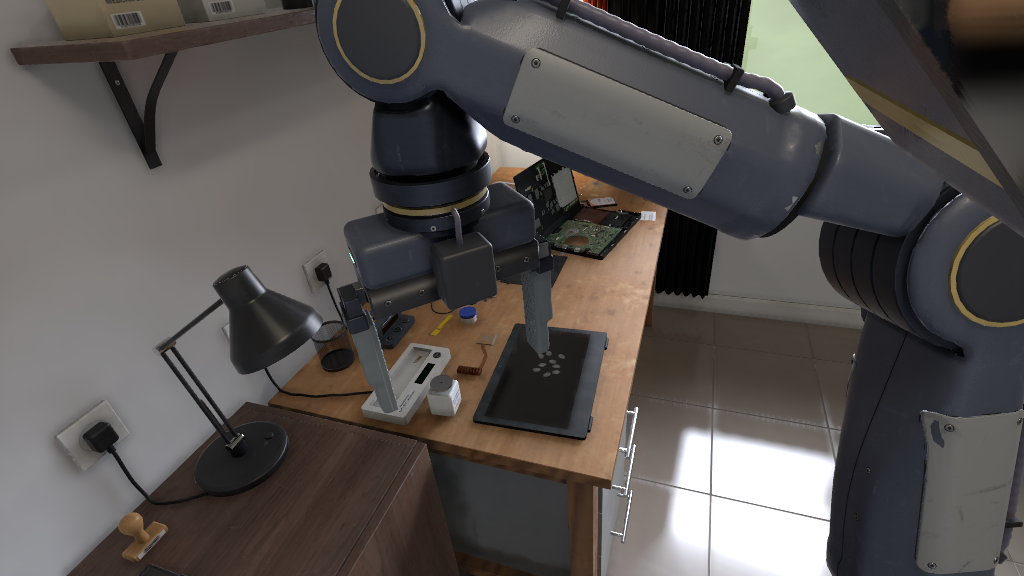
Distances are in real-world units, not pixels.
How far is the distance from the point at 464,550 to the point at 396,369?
0.661 meters

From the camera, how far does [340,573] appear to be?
2.597 feet

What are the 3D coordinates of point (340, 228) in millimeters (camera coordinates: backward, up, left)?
(-1396, 163, 469)

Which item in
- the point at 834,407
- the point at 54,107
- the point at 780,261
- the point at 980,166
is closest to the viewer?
the point at 980,166

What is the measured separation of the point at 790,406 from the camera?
1.997 m

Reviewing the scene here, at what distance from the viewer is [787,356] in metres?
2.236

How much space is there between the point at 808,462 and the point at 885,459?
1.762 metres

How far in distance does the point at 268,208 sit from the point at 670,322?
1.927 m

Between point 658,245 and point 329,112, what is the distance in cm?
103.9

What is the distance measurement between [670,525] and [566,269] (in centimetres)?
88.5

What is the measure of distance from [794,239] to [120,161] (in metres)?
2.344

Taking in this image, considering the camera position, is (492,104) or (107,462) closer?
(492,104)

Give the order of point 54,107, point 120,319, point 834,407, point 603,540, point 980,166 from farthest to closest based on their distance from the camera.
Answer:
point 834,407 > point 603,540 > point 120,319 > point 54,107 > point 980,166

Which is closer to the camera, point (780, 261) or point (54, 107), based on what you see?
point (54, 107)

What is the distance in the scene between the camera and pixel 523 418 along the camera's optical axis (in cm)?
105.5

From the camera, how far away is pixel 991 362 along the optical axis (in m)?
0.257

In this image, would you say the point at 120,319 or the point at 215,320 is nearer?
the point at 120,319

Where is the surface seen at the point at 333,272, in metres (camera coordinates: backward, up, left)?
(-1.388, 0.042, 0.485)

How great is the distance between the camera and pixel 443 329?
53.17 inches

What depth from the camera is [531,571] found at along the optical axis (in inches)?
56.33

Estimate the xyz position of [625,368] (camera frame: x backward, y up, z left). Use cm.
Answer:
(-116.6, -18.4, -25.9)

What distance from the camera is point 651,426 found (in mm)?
1972

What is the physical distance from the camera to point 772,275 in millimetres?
2358
